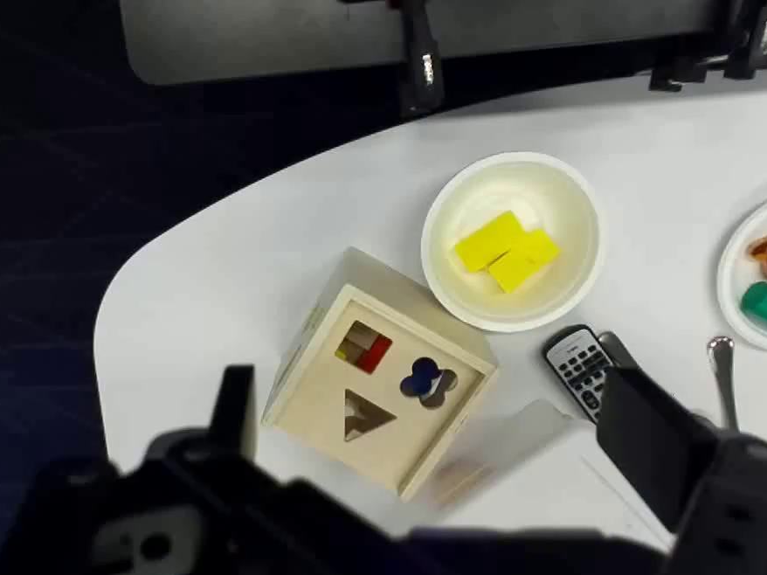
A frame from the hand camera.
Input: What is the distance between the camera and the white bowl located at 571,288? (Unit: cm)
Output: 53.4
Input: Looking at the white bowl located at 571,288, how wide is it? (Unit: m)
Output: 0.148
